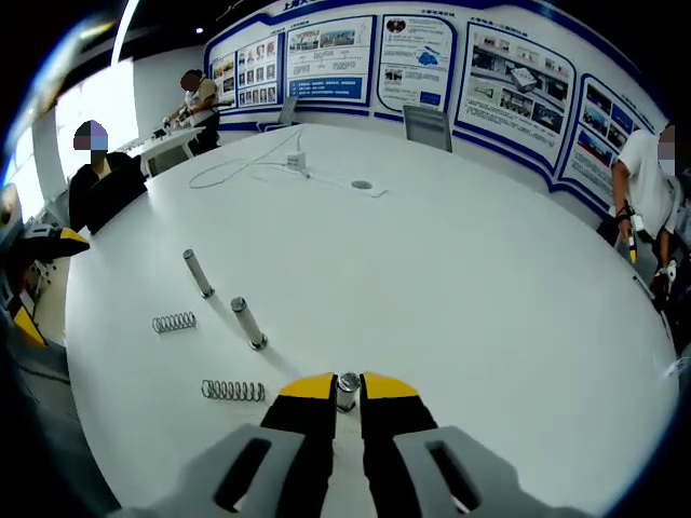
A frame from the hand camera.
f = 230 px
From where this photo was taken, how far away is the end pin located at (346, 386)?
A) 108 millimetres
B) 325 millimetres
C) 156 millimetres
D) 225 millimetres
A
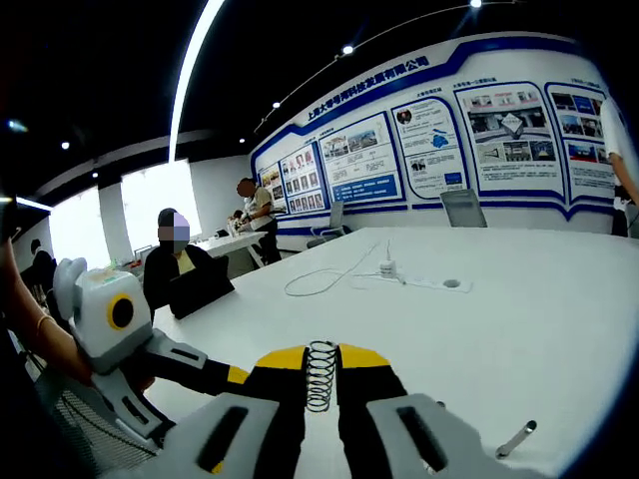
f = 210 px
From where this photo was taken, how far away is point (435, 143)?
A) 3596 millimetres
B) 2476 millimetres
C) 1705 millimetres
C
